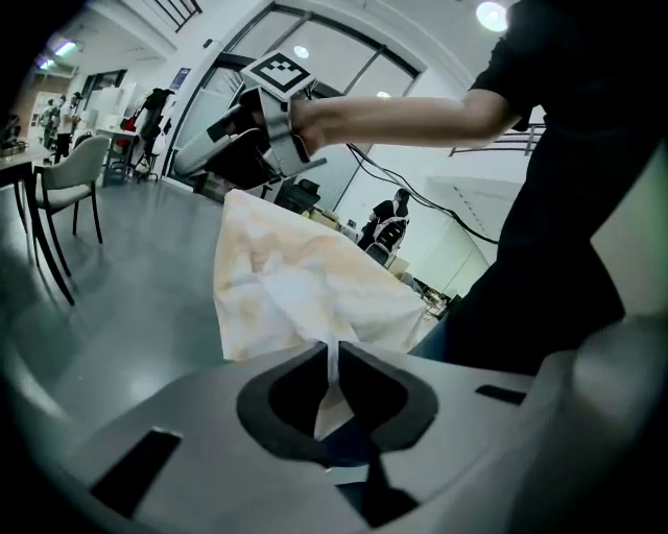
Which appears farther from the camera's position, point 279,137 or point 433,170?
point 433,170

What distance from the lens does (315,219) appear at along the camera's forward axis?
7.865 ft

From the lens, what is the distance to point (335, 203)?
295.0 cm

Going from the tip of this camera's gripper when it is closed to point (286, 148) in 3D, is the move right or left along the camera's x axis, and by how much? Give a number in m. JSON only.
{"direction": "left", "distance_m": 0.066}

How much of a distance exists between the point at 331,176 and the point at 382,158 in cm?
98.9

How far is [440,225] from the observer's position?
3.261 meters

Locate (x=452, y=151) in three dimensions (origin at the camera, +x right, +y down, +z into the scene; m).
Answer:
(2.446, -2.295, 2.393)

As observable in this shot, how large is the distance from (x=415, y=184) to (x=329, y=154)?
1761mm

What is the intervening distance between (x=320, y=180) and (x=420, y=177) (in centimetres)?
195.2

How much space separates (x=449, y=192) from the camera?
2.907 meters

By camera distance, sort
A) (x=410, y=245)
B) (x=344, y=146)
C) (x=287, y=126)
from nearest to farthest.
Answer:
1. (x=287, y=126)
2. (x=344, y=146)
3. (x=410, y=245)

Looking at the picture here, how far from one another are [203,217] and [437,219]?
4.446 m

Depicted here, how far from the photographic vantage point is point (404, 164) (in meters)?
2.524

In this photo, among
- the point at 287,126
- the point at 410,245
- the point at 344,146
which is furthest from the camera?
the point at 410,245

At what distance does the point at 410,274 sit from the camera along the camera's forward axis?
140.57 inches

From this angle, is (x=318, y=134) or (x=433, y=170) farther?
(x=433, y=170)

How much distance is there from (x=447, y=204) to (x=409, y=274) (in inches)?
73.42

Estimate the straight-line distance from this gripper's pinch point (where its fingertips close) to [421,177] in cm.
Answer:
354.9

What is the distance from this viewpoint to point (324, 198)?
2.874 metres

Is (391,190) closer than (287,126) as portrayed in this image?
No

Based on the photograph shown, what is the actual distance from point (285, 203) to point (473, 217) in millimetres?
4532

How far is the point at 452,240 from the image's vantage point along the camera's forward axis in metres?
3.741

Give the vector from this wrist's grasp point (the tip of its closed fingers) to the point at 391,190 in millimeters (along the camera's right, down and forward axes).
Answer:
(1080, -1414, 2609)

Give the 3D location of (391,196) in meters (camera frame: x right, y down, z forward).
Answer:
(1.099, -1.255, 2.771)

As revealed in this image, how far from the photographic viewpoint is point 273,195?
8.747ft

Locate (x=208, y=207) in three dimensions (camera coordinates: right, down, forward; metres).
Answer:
(-2.081, -0.920, 2.123)
